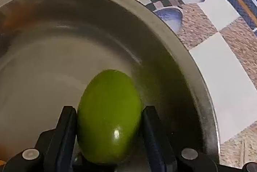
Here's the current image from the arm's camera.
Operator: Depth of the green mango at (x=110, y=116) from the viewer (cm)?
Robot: 10.8 cm.
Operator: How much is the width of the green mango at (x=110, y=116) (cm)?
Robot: Roughly 3.5 cm.
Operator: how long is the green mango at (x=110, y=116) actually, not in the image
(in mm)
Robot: Maybe 52 mm.
